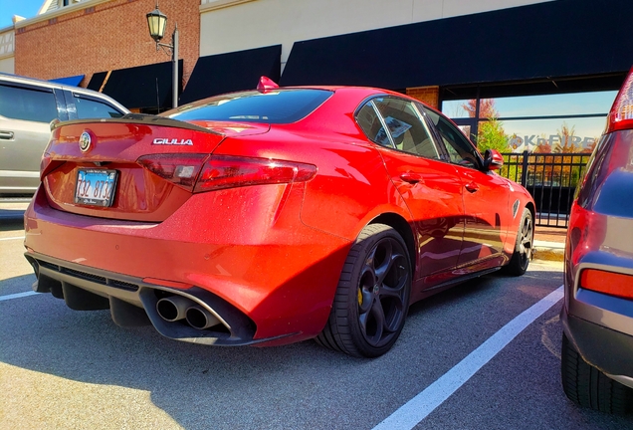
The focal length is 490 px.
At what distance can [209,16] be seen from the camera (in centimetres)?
1619

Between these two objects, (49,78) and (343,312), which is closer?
(343,312)

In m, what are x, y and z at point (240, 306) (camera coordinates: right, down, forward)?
(-0.31, 0.37, 2.02)

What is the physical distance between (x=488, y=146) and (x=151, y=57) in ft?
42.8

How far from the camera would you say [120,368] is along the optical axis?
2.47 meters

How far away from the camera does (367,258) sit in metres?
2.54

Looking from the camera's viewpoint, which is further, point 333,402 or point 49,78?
point 49,78

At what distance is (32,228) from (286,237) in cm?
153

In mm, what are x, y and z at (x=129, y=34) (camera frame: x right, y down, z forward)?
(-7255, -7022, 19109)

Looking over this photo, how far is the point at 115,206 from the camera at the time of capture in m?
2.31

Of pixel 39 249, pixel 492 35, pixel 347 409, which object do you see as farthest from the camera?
pixel 492 35

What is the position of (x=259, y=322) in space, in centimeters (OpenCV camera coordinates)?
(-24, 45, 209)

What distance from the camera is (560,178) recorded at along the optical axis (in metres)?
8.77

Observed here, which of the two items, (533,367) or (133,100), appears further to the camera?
(133,100)

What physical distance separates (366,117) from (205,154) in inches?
46.2

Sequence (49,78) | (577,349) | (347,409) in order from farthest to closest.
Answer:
1. (49,78)
2. (347,409)
3. (577,349)

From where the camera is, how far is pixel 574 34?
9109mm

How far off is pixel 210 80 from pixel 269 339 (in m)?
14.1

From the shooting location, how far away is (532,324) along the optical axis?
3.41 meters

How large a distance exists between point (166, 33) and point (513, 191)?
1672cm

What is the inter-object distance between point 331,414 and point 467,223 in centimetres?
196

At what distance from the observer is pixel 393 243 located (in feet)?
9.08

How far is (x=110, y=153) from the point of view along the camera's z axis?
2318mm
